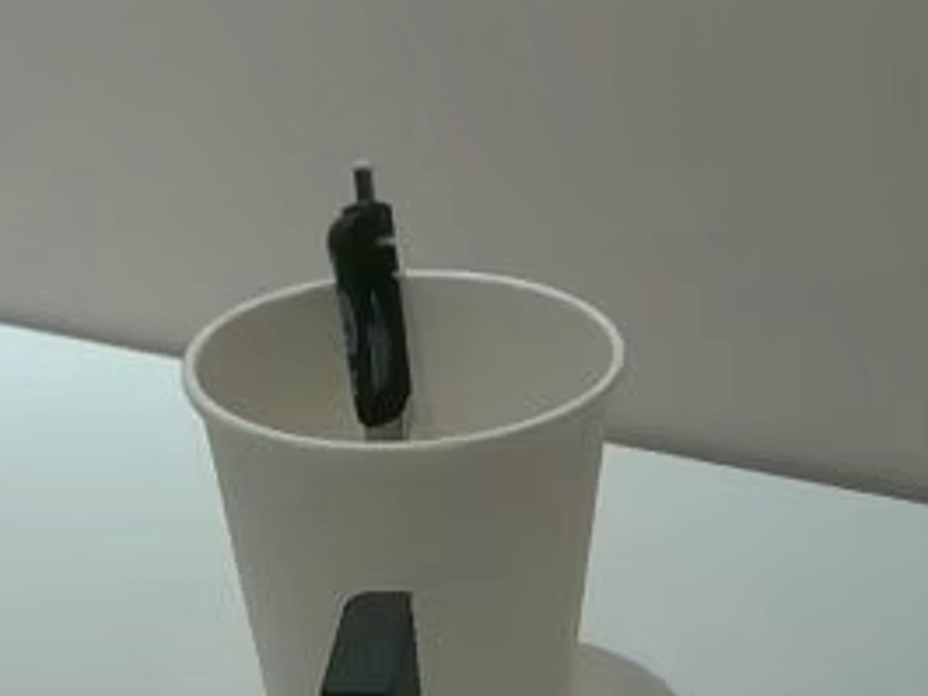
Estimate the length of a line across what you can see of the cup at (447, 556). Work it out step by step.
Actual size ≈ 7.0 cm
Endpoints: (248, 610), (590, 519)
Size in pixels = √((590 − 248)² + (610 − 519)²) = 354 px
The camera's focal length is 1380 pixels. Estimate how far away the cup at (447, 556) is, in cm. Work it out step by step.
Distance = focal length × actual size / size in pixels = 1380 × 7.0 / 354 = 27.3 cm
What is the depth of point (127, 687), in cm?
35.6
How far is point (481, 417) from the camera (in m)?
0.317
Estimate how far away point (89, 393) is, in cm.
51.2
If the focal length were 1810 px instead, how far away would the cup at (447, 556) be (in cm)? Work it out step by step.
Distance = focal length × actual size / size in pixels = 1810 × 7.0 / 354 = 35.8 cm
